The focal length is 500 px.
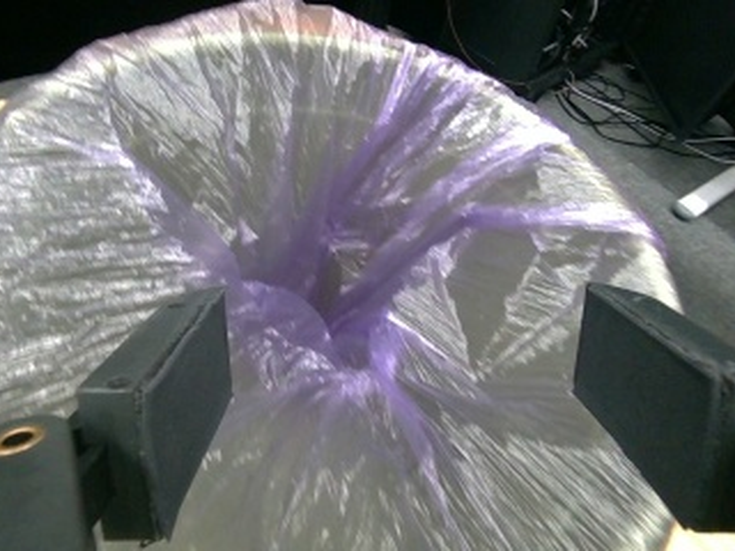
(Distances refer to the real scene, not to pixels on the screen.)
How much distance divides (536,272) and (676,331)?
99 mm

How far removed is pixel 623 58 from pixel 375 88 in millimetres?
2082

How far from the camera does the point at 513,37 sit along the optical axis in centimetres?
145.8

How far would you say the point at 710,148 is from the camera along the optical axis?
5.570ft

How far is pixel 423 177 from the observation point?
0.213 metres

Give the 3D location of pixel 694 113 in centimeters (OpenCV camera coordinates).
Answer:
(97.0, -48.0, 148.6)

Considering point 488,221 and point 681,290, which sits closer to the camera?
point 488,221

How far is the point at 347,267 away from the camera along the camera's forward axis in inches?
9.44

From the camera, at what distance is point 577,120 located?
1702 millimetres

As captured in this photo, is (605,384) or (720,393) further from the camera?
(605,384)

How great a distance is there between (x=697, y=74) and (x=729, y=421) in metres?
1.794

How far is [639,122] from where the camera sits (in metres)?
1.727

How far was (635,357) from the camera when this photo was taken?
83mm

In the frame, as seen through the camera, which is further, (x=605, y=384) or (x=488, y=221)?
(x=488, y=221)

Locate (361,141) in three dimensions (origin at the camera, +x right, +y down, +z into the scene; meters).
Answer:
(-0.003, -0.058, 0.217)

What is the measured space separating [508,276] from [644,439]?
0.106 meters

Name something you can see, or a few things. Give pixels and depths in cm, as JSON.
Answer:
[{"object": "crinkled bag", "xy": [334, 288], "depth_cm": 24.2}]

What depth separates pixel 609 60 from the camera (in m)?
1.917
